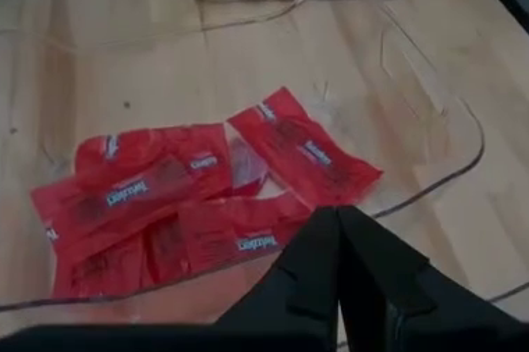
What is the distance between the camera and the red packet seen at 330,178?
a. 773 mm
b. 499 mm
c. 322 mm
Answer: c. 322 mm
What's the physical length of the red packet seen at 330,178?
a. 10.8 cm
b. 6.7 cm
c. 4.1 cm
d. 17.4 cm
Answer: a. 10.8 cm
